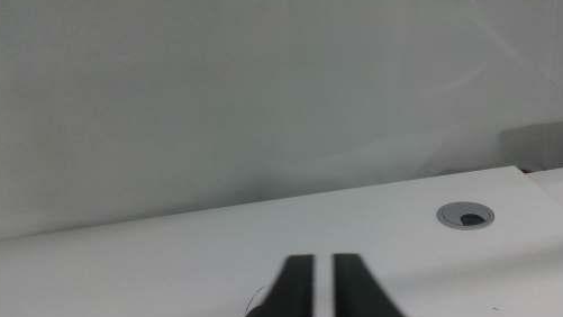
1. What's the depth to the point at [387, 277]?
Approx. 43.4 cm
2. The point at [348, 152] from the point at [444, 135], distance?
Approx. 12.4 cm
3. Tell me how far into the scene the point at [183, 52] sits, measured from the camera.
Approx. 54.5 cm
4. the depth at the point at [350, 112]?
Approx. 60.0 cm
